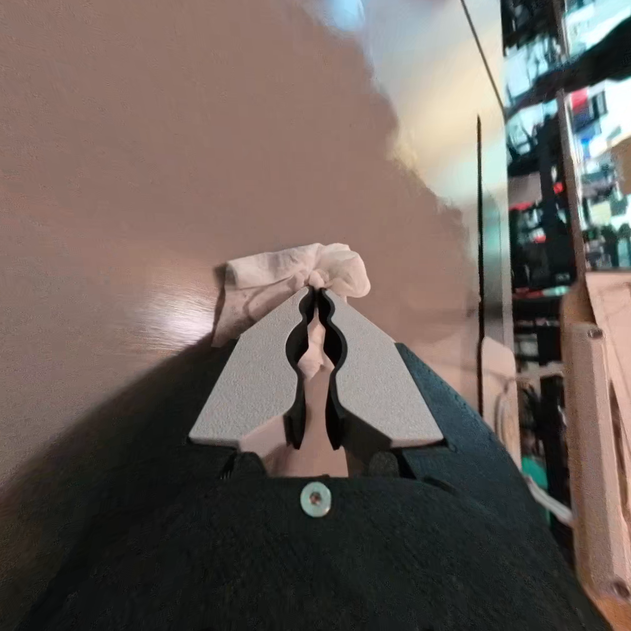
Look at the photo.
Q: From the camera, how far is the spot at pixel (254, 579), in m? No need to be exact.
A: About 0.04 m.
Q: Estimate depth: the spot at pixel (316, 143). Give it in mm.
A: About 171 mm.
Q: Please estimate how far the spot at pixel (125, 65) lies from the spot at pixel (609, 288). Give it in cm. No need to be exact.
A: About 40 cm.
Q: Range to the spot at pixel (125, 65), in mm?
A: About 101 mm.
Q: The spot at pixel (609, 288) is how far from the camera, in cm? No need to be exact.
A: About 26 cm.
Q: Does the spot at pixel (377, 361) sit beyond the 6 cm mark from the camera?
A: Yes.
